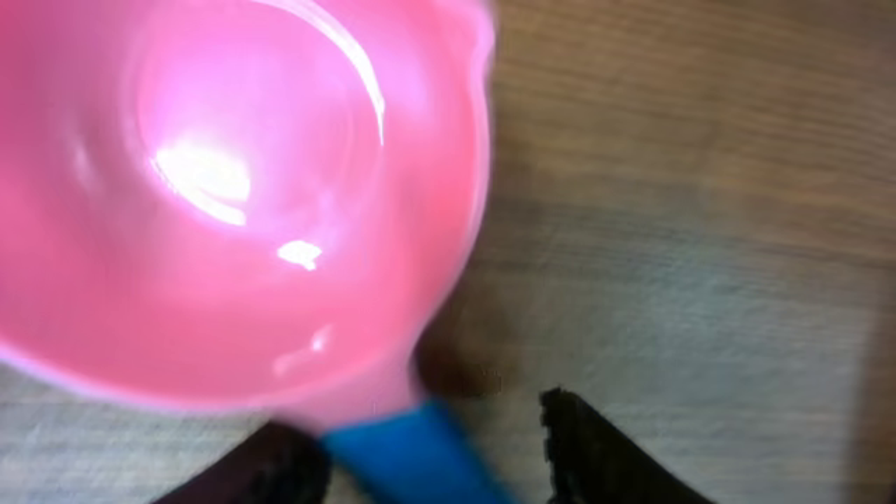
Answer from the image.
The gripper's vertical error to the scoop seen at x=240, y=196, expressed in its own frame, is 44 mm up.
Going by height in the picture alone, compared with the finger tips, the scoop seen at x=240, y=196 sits higher.
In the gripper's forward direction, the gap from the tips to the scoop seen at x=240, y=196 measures 10 mm.
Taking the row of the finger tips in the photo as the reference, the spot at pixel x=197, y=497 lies below it.
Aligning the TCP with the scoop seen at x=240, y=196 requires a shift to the left.
